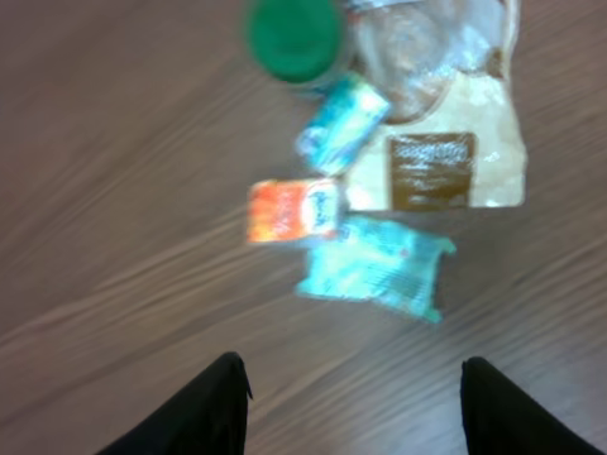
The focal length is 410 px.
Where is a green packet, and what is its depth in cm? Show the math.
Location: (374, 266)
Endpoints: (309, 250), (435, 276)
Apparent span = sqrt((435 - 309)**2 + (276 - 250)**2) = 129 px
Real span ~ 10.9 cm
Depth = focal length * real span / apparent span = 410 * 10.9 / 129 = 34.6 cm
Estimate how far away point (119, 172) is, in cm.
38.4
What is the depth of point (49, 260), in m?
0.398
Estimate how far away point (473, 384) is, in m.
0.085
